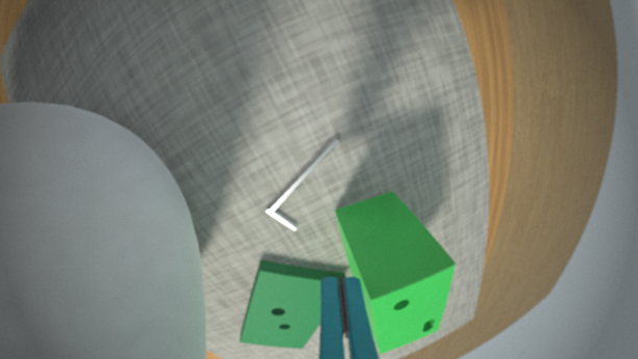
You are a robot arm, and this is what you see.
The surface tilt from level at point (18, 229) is 88 degrees.
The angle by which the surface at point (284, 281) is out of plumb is 90 degrees.
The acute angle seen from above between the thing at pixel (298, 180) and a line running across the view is 46 degrees.
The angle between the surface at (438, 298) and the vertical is 90 degrees.
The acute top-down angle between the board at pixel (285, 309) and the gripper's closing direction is 71 degrees.
